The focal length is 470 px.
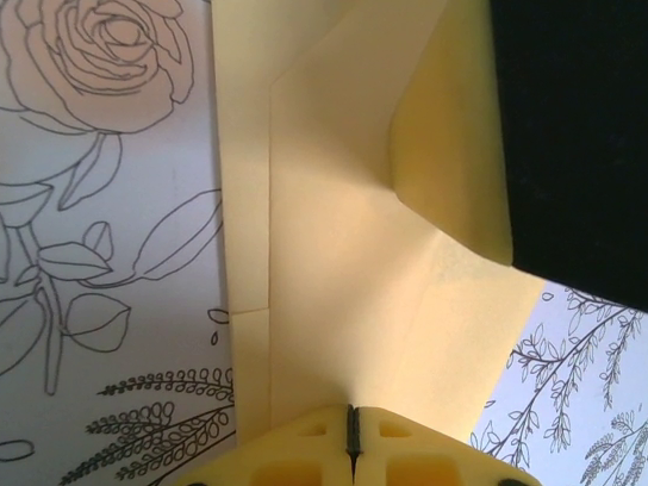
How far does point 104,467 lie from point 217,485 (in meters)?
0.022

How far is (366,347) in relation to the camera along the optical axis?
96 millimetres

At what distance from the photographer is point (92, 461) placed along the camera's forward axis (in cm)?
7.1

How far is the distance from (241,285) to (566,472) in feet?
0.414

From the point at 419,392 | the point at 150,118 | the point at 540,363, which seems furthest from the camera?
the point at 540,363

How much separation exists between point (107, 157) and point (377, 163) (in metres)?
0.050

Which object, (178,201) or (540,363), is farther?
(540,363)

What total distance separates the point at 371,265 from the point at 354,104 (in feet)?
0.106

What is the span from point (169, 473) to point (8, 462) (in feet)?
0.076

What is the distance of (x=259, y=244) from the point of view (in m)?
0.086

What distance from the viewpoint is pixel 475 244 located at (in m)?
0.061

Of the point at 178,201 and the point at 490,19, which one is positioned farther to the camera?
the point at 178,201

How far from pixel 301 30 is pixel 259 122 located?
0.020 meters

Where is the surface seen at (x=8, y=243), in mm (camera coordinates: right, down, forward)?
(-44, 0, 66)

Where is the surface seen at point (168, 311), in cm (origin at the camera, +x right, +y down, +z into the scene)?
(-2.6, 1.1, 7.7)

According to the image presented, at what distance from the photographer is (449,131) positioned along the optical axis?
0.213 feet

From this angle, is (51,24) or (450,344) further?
(450,344)

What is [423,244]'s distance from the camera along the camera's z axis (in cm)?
10.3

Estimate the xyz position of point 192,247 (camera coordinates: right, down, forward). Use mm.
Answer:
(-22, 1, 79)

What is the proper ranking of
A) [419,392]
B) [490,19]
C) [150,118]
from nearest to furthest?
1. [490,19]
2. [150,118]
3. [419,392]

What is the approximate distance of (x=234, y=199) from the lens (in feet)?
0.273

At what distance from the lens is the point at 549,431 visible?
13.5 cm

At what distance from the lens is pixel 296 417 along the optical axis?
8.9 centimetres
